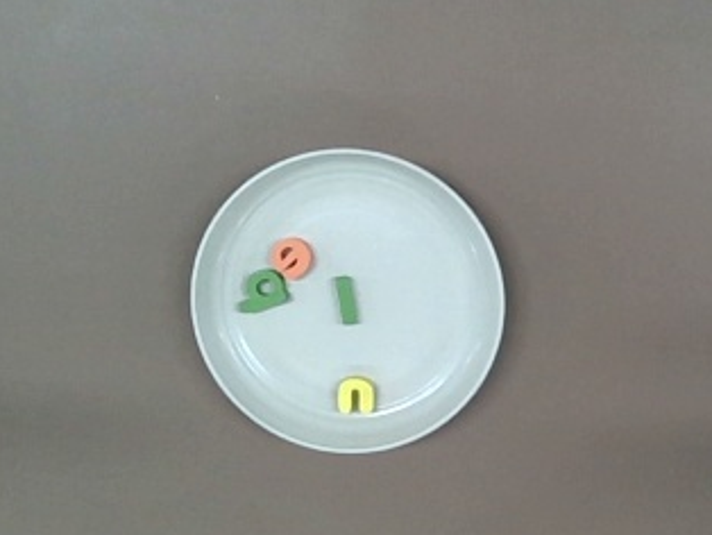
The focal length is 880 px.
(1) What depth would a depth sensor at the camera report for the spot at pixel <538, 5>? Give it in centimetres.
Solution: roughly 54.3 cm
(2) Estimate the distance from the camera to the spot at pixel <341, 73>. Give it in centimetres.
Solution: roughly 56.8 cm
(3) What distance is the spot at pixel <3, 422> from the camera at? Give it in centimetres.
Solution: roughly 64.2 cm
(4) The spot at pixel <21, 1> — depth? Give it in centimetres.
Solution: roughly 59.1 cm
(5) Give the depth of the spot at pixel <690, 470> relative to the camera. Give it in centimetres.
Solution: roughly 57.7 cm
(6) how far away is the spot at pixel <121, 456> from the camera in this shot
Give it in centimetres.
Solution: roughly 63.5 cm
(7) Estimate depth: the spot at pixel <377, 57>. Give it in centimetres.
Solution: roughly 56.3 cm
